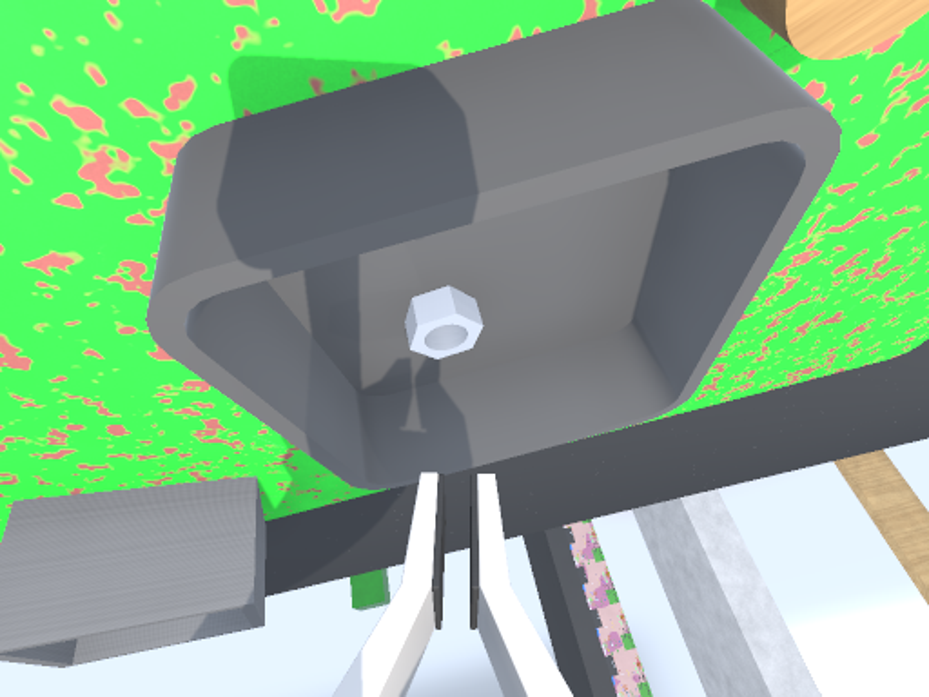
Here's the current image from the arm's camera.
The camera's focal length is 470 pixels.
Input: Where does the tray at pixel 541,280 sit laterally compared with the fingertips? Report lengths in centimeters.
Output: 3.1 cm to the right
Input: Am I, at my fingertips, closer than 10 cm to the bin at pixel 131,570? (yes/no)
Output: no
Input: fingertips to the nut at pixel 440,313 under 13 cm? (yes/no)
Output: yes
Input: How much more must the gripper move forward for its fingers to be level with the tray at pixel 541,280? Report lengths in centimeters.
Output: 9.2 cm
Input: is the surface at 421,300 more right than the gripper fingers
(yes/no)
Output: no
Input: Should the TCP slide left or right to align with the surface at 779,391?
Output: right
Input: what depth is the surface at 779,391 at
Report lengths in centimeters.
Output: 37.5 cm
